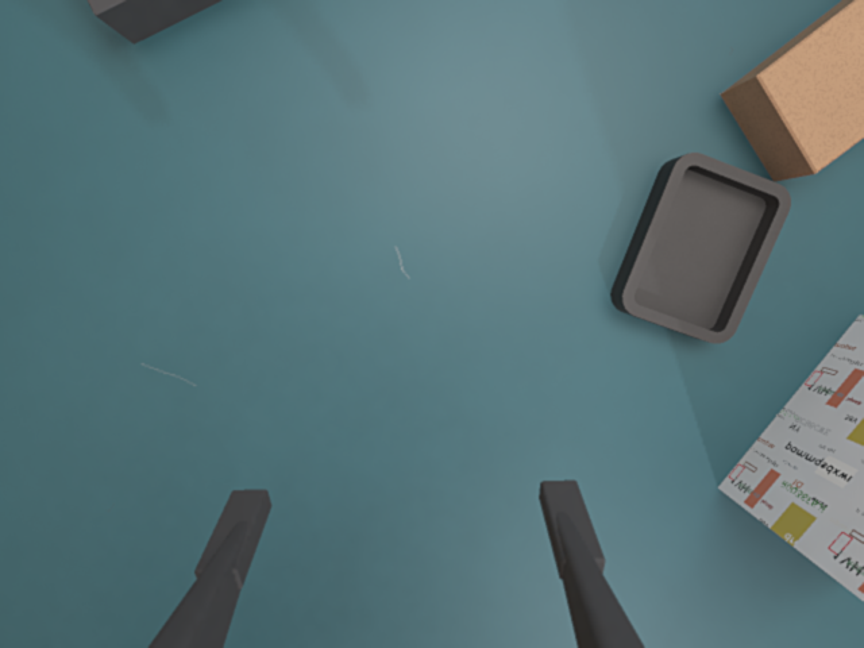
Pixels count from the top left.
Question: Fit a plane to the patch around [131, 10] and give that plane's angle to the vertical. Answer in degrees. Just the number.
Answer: 0

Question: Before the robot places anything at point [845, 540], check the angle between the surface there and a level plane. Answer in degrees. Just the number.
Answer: 90

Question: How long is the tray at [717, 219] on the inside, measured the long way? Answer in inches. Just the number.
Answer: 2.5

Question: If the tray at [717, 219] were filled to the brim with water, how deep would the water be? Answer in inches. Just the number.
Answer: 0.3

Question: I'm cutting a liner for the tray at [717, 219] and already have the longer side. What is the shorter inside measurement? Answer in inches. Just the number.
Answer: 1.8

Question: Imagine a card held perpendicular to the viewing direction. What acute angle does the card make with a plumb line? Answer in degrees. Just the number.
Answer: 81

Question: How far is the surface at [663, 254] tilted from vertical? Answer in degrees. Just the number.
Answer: 90

